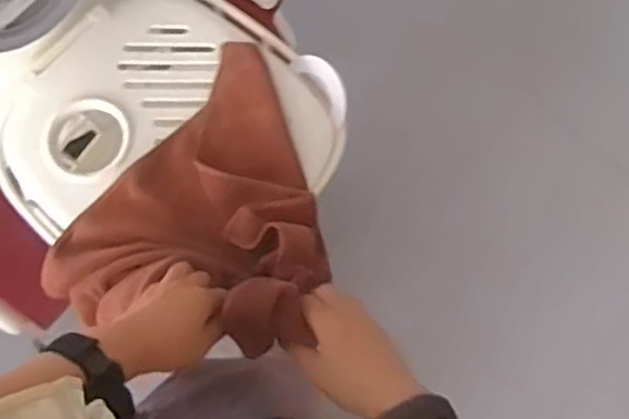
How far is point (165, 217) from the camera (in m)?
0.61
